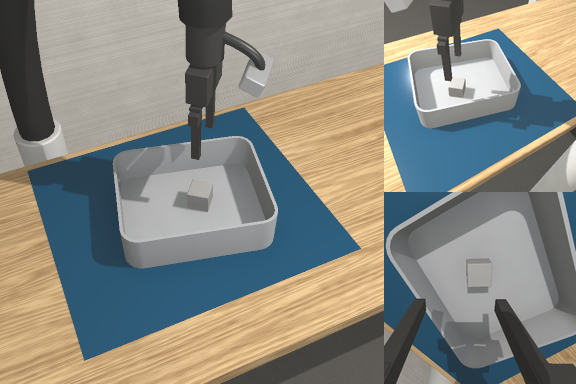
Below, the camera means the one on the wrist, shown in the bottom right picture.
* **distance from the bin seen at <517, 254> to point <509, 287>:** 5.7 centimetres
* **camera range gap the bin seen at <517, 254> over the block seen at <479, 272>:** 3.3 centimetres
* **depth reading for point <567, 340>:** 33.3 centimetres
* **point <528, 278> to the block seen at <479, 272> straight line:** 9.6 centimetres
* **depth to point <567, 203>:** 23.1 centimetres
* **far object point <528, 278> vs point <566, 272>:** point <528, 278>
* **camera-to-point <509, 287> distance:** 26.9 centimetres
